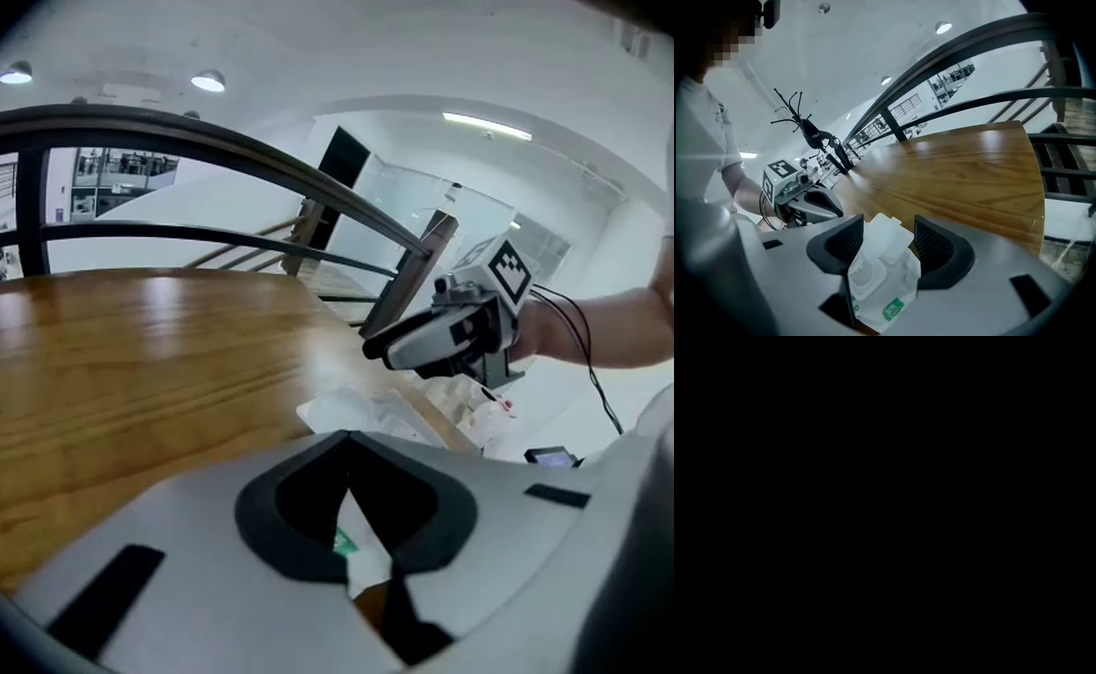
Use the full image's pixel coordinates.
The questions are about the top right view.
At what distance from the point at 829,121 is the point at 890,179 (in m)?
5.15

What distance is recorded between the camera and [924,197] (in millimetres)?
204

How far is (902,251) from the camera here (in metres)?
0.14

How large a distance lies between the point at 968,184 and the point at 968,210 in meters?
0.05

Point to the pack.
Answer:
(882, 288)

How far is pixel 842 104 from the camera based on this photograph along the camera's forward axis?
399.5 cm

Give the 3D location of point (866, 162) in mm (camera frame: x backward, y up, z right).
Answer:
(-732, 47, -153)

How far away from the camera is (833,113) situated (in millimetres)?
3978

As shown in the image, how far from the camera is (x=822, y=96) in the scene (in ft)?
9.96

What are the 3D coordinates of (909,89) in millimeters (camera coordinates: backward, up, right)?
(-390, 376, 108)

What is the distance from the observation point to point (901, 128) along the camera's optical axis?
0.65m

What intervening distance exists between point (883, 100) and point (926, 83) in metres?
7.78

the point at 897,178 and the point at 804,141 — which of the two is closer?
the point at 897,178

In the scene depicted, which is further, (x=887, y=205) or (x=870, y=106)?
(x=870, y=106)

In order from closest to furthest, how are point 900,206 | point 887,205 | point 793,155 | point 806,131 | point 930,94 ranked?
point 900,206 → point 887,205 → point 806,131 → point 793,155 → point 930,94

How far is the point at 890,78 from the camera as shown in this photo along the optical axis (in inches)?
133.82

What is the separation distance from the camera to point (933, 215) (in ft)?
0.53

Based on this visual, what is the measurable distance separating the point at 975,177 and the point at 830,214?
28.0cm
